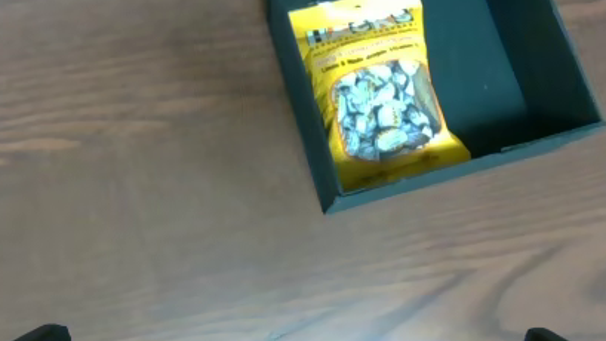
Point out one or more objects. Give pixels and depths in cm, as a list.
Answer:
- container [495, 64]: 42.7 cm
- packet [374, 91]: 38.2 cm

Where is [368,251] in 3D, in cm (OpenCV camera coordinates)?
(5.2, 6.5, 38.9)

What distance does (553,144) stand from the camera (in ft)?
1.20

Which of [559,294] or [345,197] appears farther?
[559,294]

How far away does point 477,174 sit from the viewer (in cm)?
40.6

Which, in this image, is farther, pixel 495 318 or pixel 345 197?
pixel 495 318

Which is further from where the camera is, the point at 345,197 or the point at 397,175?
the point at 397,175

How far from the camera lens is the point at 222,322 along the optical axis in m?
0.37

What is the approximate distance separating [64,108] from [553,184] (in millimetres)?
416

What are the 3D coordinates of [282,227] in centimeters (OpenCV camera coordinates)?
(-1.7, 4.6, 39.0)

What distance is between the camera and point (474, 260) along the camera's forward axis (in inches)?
15.42

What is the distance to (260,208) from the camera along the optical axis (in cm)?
39.2

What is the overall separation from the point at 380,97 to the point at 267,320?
197 millimetres

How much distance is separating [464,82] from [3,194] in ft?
1.30

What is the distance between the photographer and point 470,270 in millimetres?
390

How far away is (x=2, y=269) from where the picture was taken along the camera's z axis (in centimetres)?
37.2

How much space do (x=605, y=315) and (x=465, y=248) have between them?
0.403 ft

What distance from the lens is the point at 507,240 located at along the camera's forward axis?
39.6 cm
